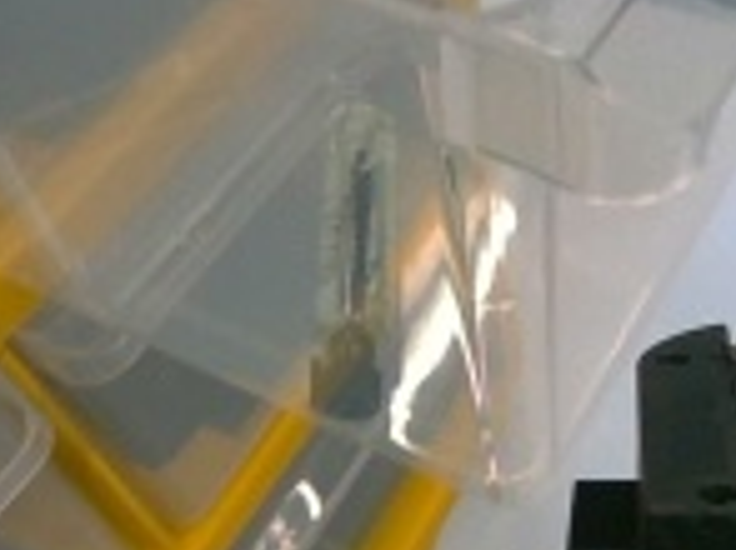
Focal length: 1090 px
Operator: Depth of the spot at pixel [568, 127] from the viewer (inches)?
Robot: 2.9 inches
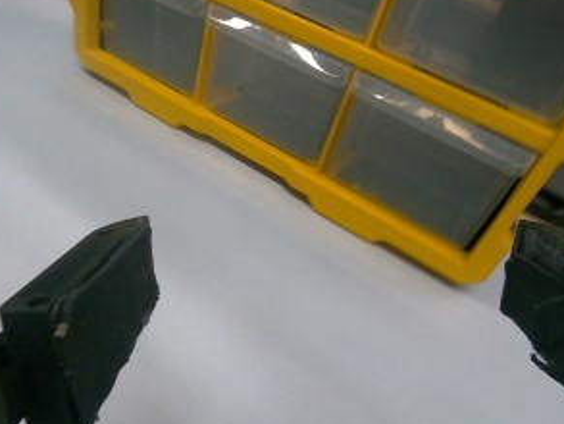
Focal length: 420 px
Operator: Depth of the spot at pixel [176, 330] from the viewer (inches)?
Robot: 8.1 inches
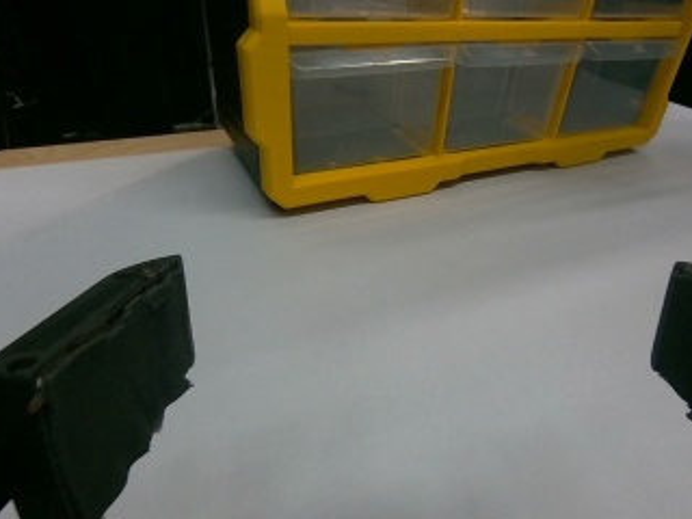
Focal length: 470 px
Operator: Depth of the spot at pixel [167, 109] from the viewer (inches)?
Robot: 55.9 inches
